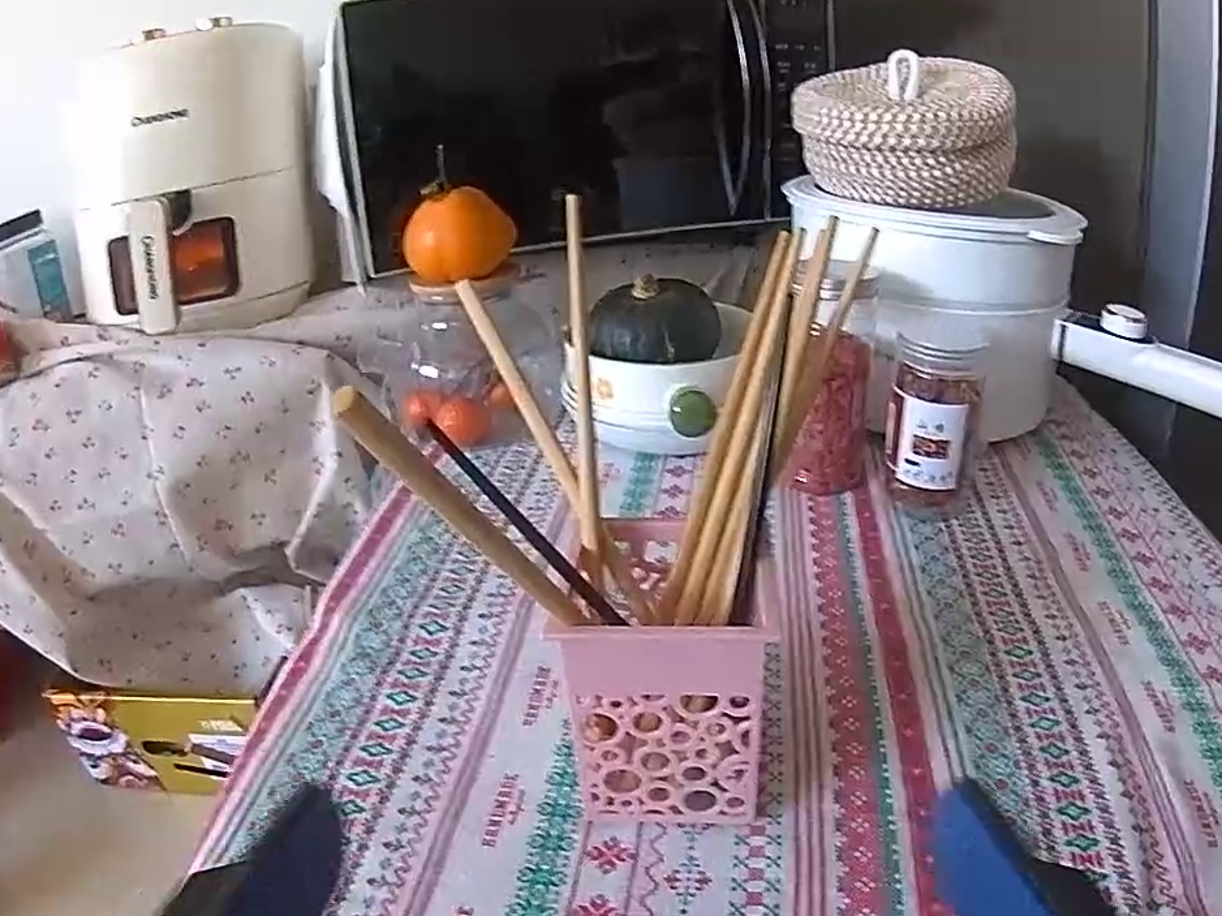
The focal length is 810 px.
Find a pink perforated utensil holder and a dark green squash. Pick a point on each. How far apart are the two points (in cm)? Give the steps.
Pink perforated utensil holder: pixel (667, 705), depth ~ 27.9 cm
Dark green squash: pixel (667, 323), depth ~ 55.1 cm
Difference in the image plane ~ 22.5 cm
Depth difference = 55.1 - 27.9 = 27.2 cm
Straight-line distance = sqrt(difference in the image plane**2 + depth difference**2) = sqrt(22.5**2 + 27.2**2) = 35.3 cm
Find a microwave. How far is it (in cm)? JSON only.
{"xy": [639, 87], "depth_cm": 61.2}
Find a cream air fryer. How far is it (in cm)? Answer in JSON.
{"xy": [189, 123], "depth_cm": 53.3}
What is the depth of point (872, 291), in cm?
45.7
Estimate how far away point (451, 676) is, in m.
0.399
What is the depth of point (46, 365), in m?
0.585
